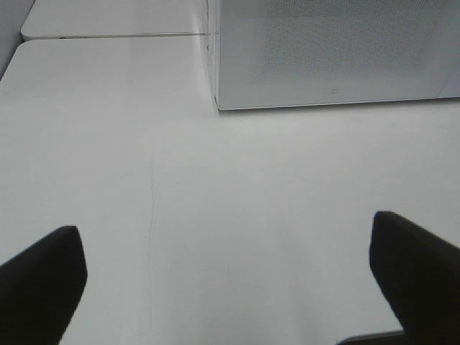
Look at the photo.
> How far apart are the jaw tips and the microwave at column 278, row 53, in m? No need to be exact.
0.40m
